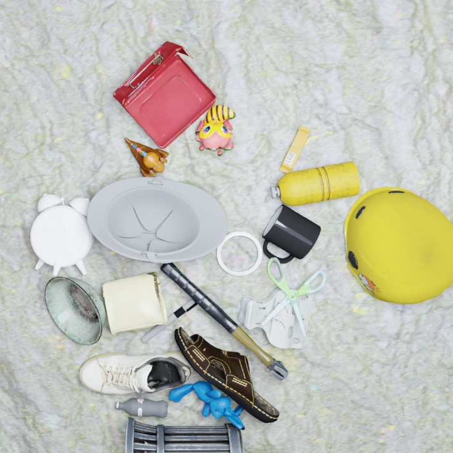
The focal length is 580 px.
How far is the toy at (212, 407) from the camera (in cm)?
118.4
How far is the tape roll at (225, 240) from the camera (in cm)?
119.2
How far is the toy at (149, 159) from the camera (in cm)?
115.0
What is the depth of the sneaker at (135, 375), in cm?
118.0
